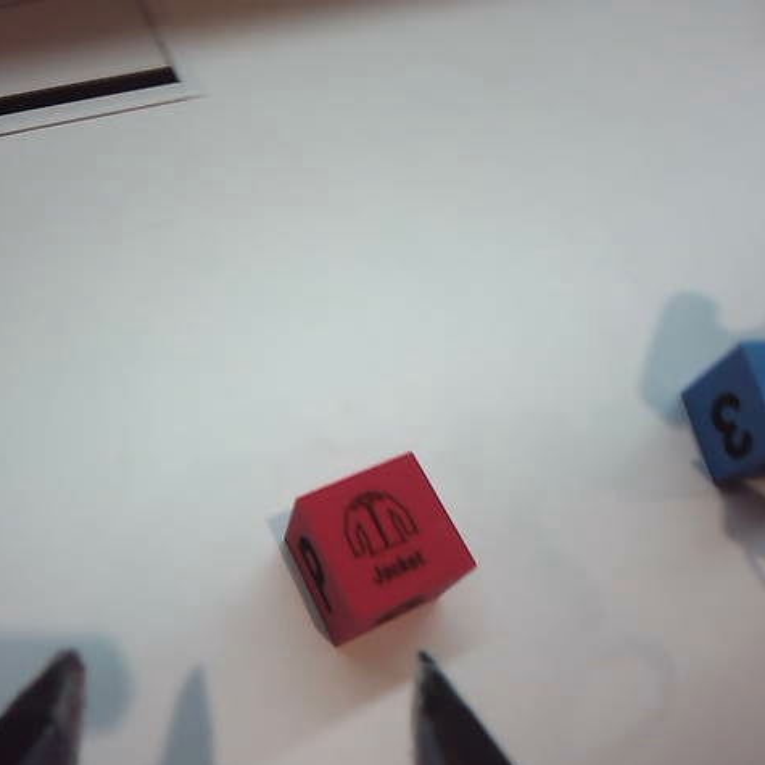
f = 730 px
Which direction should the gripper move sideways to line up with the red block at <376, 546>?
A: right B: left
A
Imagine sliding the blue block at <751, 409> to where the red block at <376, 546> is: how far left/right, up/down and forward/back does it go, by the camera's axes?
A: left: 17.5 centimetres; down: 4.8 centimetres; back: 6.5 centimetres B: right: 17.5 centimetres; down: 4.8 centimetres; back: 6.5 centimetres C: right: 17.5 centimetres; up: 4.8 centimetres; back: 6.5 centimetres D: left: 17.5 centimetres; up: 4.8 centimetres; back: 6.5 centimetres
A
